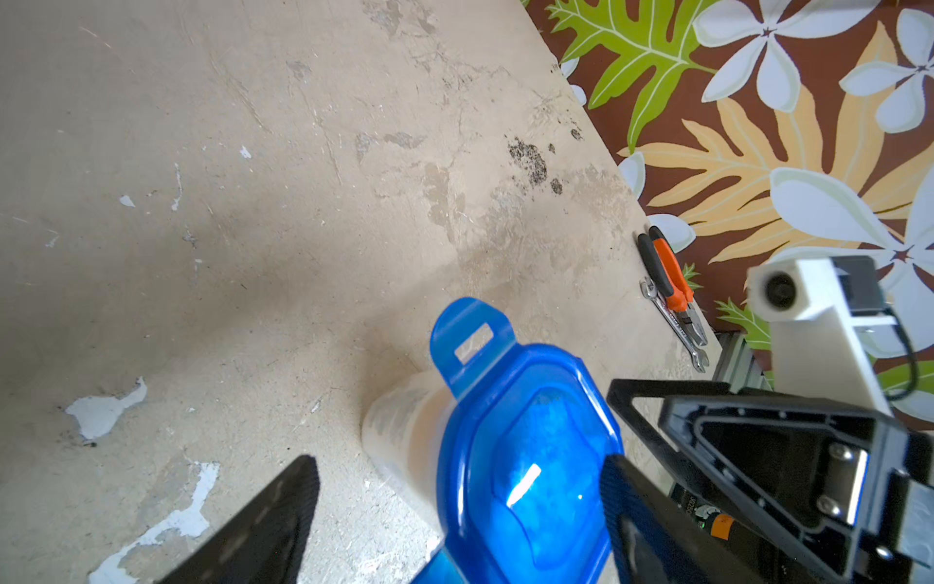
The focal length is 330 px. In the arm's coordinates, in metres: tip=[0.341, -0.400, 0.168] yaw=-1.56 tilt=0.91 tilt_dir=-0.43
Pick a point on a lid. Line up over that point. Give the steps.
Lid: pixel (533, 430)
Where the gripper would land: (455, 470)
Gap right in the image ≈ 0.031 m
Gap up in the image ≈ 0.010 m
Image right, in the arm's axes = (cos(yaw), sin(yaw)) = (cos(-1.56), sin(-1.56)) = (0.011, -1.000)
Image up, in the arm's axes = (-sin(yaw), cos(yaw)) = (1.000, 0.011)
Move = gap right × image right + gap up × image up = 0.031 × (0.011, -1.000) + 0.010 × (1.000, 0.011) = (0.010, -0.031) m
Target = tip + move = (0.341, -0.400) + (0.010, -0.031) = (0.351, -0.431) m
Distance to move = √(0.010² + (-0.031)²) = 0.033 m
Already lined up (within 0.02 m)? 0.033 ≥ 0.02, so no
